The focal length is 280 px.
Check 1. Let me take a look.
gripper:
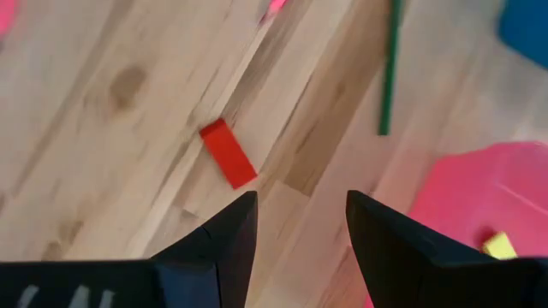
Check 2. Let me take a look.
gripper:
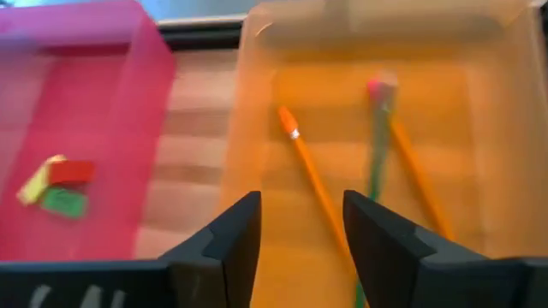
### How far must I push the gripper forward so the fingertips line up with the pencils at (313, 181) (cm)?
11 cm.

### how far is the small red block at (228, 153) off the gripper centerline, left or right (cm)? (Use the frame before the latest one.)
Left by 5 cm.

